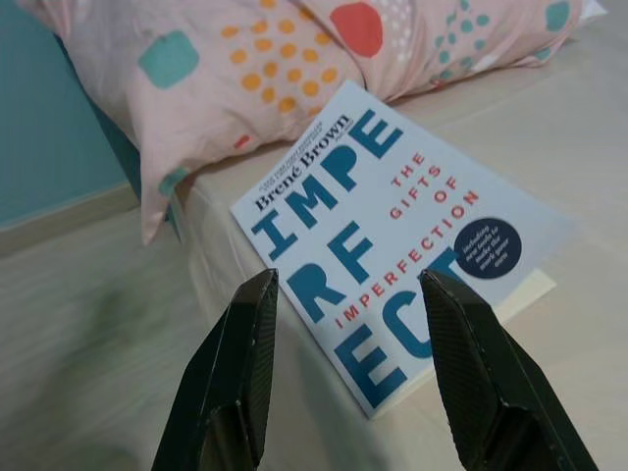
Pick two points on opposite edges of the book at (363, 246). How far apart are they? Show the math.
Actual span ~ 14.6 cm
Opposite edges: (290, 300), (478, 164)
Apparent span = sqrt((478 - 290)**2 + (300 - 164)**2) = 232 px
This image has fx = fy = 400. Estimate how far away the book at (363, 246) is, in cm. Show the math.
Depth = focal length * actual span / apparent span = 400 * 14.6 / 232 = 25.2 cm
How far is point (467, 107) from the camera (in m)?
0.44
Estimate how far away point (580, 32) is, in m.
0.58
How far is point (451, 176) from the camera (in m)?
0.24
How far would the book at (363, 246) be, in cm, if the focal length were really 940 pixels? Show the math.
Depth = focal length * actual span / apparent span = 940 * 14.6 / 232 = 59.2 cm
